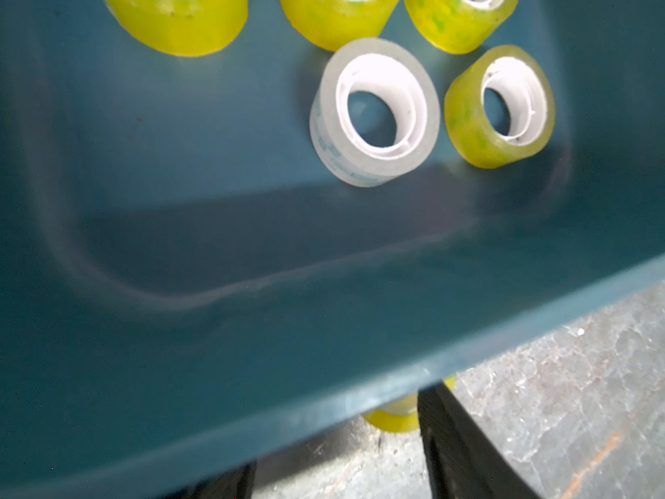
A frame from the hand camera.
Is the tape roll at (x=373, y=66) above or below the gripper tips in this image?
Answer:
The tape roll at (x=373, y=66) appears above the gripper tips in the image.
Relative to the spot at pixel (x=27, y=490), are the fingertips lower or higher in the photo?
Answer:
The fingertips are higher in the photo.
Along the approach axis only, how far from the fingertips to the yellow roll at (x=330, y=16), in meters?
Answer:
About 0.07 meters, forward only.
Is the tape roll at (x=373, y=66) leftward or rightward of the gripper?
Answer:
Right, I think.
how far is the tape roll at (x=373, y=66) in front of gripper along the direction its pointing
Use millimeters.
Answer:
Looks like 59 millimeters.
